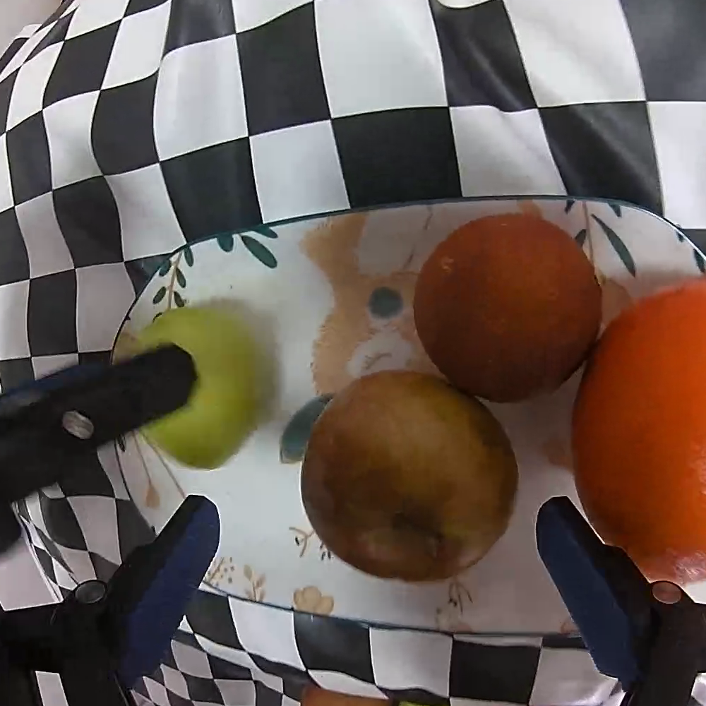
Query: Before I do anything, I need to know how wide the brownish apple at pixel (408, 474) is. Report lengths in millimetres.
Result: Something like 63 millimetres.
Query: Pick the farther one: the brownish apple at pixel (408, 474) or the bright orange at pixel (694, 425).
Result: My answer is the brownish apple.
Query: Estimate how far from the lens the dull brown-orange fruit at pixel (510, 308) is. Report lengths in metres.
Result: Its depth is about 0.102 metres.
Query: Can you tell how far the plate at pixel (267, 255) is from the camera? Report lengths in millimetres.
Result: Depth: 161 millimetres.
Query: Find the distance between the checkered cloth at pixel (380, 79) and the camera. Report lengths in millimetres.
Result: 112 millimetres.
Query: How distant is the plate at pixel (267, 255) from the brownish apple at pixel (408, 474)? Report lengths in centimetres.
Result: I get 10.1 centimetres.
